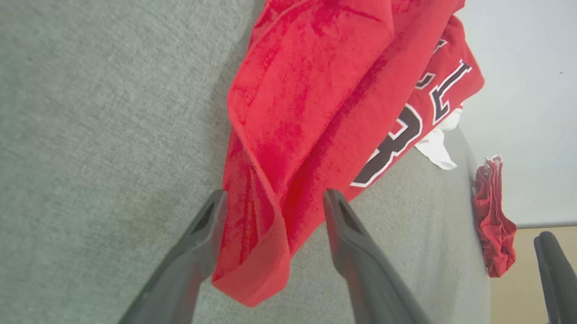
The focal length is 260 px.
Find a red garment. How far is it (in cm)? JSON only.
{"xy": [496, 226], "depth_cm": 42.2}
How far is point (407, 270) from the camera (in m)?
0.268
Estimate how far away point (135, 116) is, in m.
0.114
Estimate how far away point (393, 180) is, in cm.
26.0
